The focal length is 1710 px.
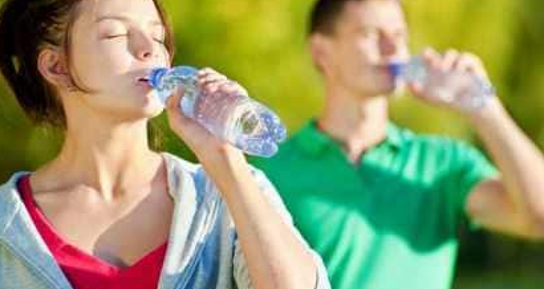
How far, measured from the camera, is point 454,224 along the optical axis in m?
4.60

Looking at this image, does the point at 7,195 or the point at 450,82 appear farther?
the point at 450,82

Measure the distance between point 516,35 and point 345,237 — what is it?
15987 mm

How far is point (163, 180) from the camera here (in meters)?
3.03

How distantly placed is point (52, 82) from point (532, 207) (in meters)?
1.73

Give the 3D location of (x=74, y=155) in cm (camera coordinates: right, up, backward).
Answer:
(-35, -2, -307)

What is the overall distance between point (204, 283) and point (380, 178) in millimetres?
1845

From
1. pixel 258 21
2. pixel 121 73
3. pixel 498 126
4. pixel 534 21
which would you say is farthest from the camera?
pixel 534 21

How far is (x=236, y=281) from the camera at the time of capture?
286 cm

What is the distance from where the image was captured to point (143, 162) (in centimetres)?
304

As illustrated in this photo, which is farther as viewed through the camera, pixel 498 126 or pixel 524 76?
pixel 524 76

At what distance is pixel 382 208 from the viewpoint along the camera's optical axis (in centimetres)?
460

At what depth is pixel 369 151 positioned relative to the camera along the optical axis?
4771 millimetres

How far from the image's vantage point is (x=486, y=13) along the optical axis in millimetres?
18682

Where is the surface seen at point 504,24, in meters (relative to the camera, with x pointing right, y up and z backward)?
(2.57, 1.33, -18.93)

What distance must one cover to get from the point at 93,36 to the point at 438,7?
14.2 metres

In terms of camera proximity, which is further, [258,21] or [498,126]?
[258,21]

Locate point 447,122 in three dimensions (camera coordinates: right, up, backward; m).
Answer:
(1.87, 0.23, -18.23)

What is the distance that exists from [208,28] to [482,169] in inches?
409

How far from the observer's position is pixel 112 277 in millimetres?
2892

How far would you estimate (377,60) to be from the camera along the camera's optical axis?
4778mm

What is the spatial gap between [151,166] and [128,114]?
133 mm

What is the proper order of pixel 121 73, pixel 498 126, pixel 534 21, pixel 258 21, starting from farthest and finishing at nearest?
pixel 534 21
pixel 258 21
pixel 498 126
pixel 121 73
